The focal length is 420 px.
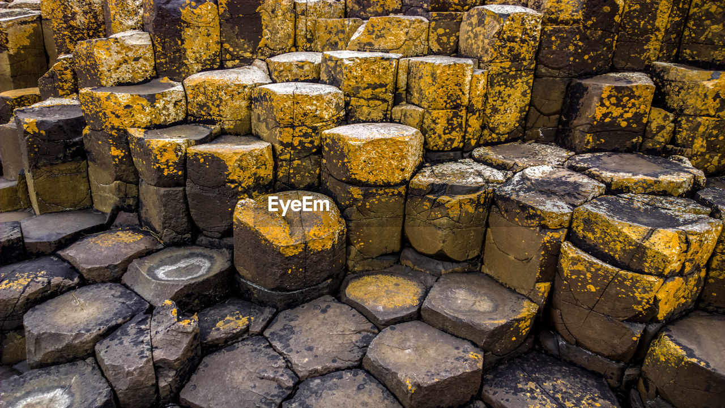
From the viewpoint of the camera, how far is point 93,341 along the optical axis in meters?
3.17

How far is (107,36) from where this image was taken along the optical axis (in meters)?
4.76

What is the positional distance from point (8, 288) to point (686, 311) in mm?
5410

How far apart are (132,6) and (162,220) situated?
2.31 metres

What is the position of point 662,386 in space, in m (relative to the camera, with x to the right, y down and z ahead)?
(2.13, 1.30, 3.01)

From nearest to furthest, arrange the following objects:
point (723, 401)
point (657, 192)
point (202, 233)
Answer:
point (723, 401)
point (657, 192)
point (202, 233)

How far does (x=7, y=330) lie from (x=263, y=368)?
2.22 meters

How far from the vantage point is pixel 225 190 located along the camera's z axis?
3.83 metres

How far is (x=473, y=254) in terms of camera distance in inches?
154

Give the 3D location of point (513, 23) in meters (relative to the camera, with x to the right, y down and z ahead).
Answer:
(1.38, -1.66, 3.90)

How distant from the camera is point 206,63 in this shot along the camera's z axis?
173 inches

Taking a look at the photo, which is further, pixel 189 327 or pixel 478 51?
pixel 478 51

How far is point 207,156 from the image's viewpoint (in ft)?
12.1

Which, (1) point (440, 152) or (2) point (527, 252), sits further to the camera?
(1) point (440, 152)

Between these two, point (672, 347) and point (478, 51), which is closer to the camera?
point (672, 347)

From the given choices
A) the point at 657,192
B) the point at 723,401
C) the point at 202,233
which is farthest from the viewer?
the point at 202,233

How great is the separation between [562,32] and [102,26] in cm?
507

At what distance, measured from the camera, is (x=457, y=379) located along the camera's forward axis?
3.03 m

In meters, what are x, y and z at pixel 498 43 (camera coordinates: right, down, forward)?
(1.26, -1.49, 3.94)

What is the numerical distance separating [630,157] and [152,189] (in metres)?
4.42

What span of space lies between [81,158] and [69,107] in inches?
24.4

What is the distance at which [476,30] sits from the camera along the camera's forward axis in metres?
4.12

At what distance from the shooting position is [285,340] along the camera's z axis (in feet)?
11.3
